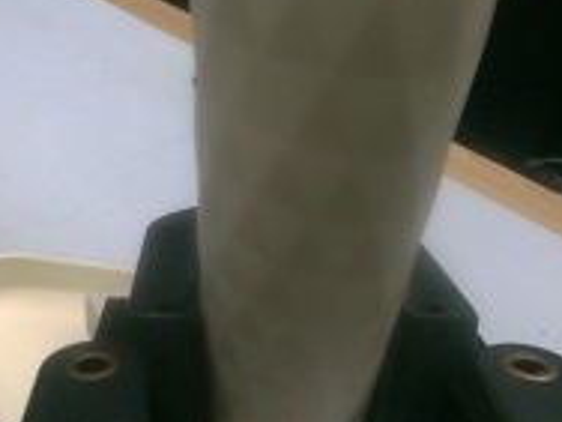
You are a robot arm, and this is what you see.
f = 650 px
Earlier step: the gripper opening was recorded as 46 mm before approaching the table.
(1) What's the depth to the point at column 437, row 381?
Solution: 79 mm
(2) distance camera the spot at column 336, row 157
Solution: 58 mm
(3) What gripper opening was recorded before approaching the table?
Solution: 46 mm
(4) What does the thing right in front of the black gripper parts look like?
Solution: A tall, greyish-beige object that narrows downward
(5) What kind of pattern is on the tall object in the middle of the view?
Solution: Faint triangles and diamonds
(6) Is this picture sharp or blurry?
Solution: It is rather blurry and soft, with little fine detail.
